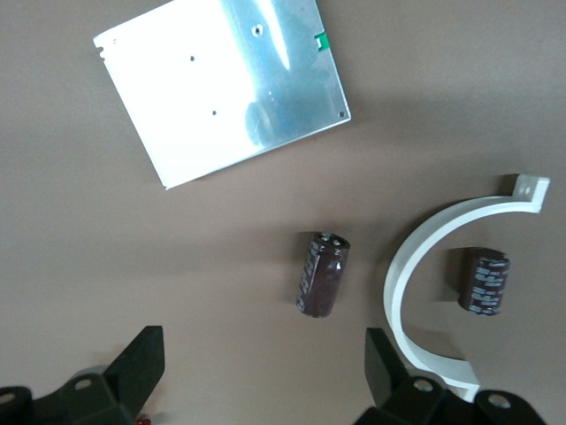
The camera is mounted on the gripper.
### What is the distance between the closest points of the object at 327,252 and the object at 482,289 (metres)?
around 0.09 meters

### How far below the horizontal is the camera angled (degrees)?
around 73°

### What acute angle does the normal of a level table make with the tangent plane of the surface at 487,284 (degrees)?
around 72°

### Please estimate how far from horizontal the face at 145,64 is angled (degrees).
around 1°

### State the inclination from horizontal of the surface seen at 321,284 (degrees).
around 3°

